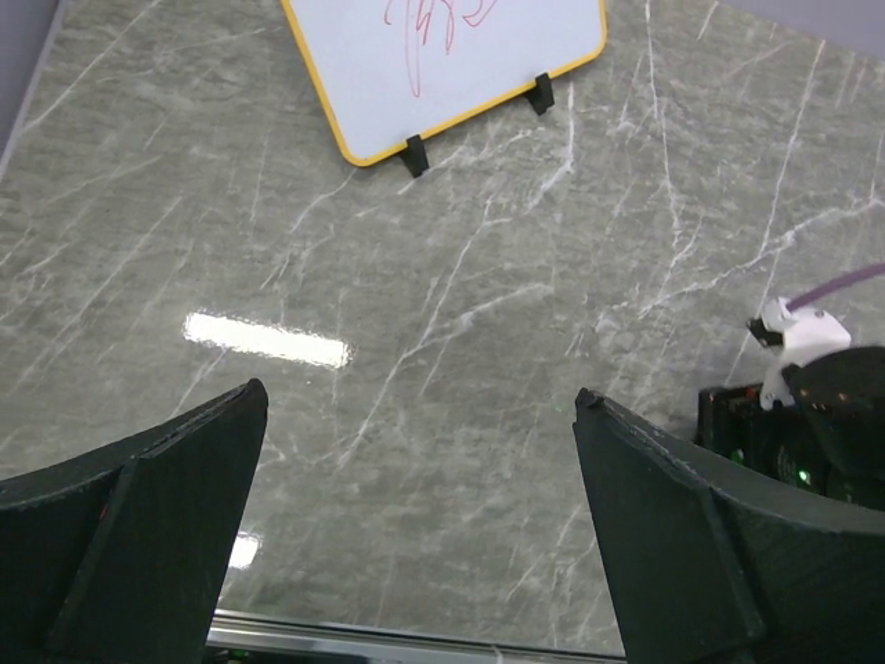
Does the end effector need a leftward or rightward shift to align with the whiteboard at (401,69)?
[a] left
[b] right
a
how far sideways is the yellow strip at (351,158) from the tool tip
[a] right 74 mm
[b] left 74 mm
b
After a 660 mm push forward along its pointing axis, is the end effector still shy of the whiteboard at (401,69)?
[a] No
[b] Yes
a
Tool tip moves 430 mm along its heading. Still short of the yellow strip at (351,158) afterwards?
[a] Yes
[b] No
b
